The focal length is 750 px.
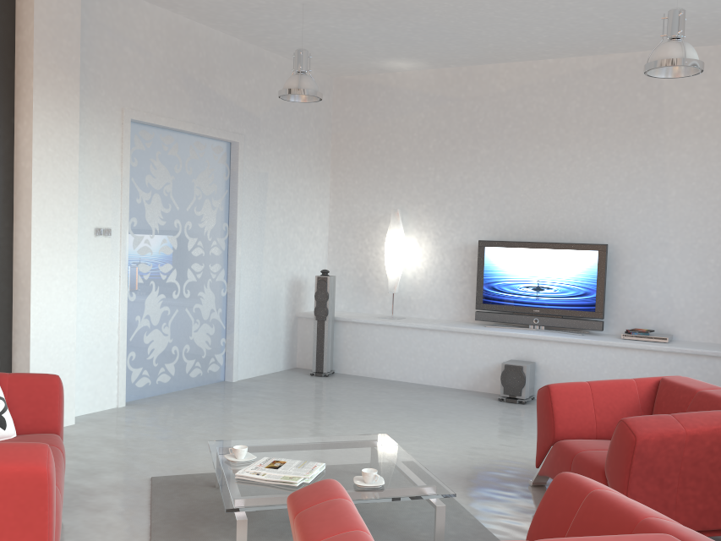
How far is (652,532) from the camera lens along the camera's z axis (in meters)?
2.08

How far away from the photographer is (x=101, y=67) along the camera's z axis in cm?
619

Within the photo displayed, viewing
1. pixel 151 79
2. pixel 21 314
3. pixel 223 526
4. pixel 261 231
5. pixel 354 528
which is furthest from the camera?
pixel 261 231

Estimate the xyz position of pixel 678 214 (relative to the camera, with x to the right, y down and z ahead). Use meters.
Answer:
(3.12, -0.55, 7.28)

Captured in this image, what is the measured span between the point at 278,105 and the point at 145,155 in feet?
6.52

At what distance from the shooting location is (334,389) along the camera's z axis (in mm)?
7591

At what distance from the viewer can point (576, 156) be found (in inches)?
306

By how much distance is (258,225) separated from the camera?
8.08 meters

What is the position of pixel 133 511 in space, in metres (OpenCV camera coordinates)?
(-1.22, 1.30, 4.04)

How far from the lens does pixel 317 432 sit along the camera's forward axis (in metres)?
5.84

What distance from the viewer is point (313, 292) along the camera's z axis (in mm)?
9064

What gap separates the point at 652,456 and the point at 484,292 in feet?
15.0

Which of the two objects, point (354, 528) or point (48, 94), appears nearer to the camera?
point (354, 528)

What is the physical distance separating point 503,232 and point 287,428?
3.53 metres

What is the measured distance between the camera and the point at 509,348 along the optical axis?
7537 mm

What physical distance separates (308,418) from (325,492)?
3.96 metres

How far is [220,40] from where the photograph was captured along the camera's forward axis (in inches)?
292

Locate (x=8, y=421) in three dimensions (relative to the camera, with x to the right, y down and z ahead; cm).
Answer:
(-185, 79, 399)

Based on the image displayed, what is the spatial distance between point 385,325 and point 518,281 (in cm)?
152

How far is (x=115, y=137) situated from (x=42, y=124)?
876 mm

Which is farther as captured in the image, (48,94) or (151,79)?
(151,79)

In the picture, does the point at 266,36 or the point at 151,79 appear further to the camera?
the point at 266,36

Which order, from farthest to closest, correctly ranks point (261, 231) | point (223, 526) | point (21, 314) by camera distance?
1. point (261, 231)
2. point (21, 314)
3. point (223, 526)
